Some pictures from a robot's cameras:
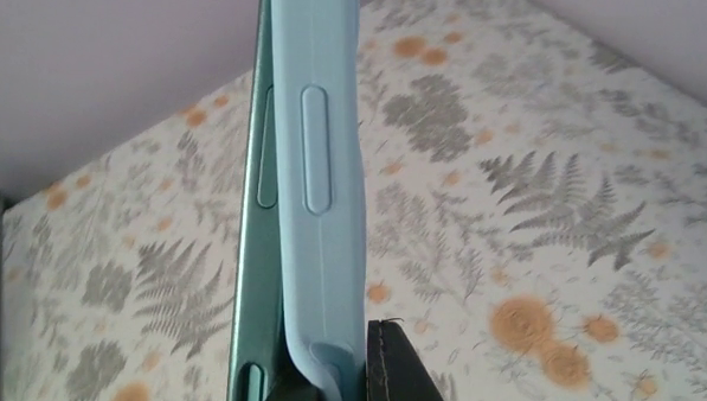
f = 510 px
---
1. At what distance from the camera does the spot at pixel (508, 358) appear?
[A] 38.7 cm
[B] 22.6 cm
[A] 38.7 cm
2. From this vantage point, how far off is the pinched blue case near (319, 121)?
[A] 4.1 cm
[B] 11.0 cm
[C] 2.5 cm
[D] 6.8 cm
[D] 6.8 cm
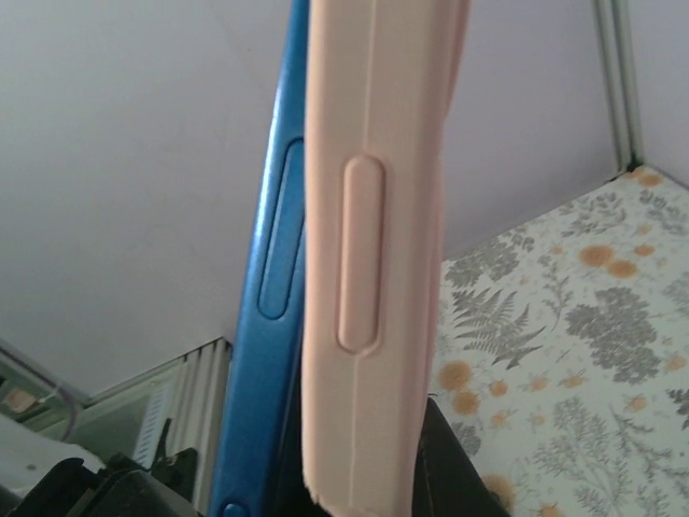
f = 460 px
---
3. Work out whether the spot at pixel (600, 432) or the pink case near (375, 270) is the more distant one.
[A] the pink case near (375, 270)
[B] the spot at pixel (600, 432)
[B] the spot at pixel (600, 432)
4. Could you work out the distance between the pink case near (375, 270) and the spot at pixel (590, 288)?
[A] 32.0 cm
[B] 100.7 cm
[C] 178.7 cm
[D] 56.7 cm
[D] 56.7 cm
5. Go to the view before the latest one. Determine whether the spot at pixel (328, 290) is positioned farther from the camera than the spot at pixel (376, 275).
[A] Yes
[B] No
[B] No
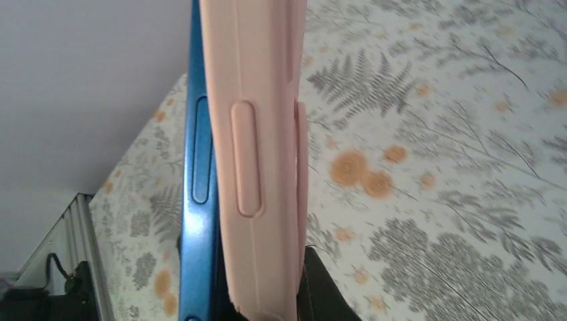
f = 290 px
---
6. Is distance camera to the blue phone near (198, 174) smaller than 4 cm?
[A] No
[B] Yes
[A] No
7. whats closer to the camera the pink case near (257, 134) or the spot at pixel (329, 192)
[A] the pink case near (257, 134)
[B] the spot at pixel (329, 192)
[A] the pink case near (257, 134)
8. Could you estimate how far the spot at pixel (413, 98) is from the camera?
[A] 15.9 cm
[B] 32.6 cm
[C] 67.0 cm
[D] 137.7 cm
[B] 32.6 cm
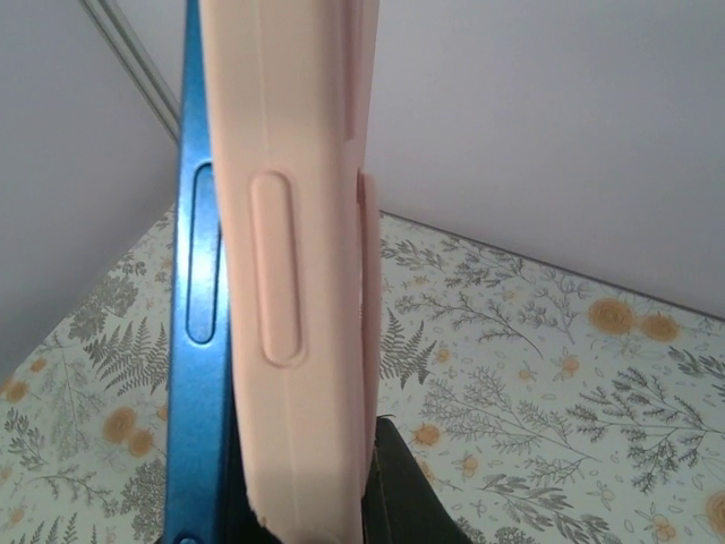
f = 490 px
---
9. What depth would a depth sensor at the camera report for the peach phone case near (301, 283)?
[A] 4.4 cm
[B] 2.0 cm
[A] 4.4 cm
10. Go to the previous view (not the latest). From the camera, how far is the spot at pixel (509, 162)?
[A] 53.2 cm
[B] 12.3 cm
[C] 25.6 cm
[C] 25.6 cm
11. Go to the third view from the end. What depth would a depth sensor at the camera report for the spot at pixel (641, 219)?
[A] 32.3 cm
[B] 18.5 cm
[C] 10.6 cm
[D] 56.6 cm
[D] 56.6 cm
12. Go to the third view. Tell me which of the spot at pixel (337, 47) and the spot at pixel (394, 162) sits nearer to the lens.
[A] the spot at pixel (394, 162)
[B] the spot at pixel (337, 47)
[A] the spot at pixel (394, 162)
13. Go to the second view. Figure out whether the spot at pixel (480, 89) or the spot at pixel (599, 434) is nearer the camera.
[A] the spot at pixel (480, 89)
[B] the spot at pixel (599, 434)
[B] the spot at pixel (599, 434)
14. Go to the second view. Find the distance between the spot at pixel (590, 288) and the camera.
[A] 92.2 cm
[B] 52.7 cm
[B] 52.7 cm
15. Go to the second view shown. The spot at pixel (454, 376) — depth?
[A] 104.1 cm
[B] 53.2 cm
[B] 53.2 cm
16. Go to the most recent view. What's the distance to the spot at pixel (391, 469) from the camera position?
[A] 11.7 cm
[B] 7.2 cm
[B] 7.2 cm
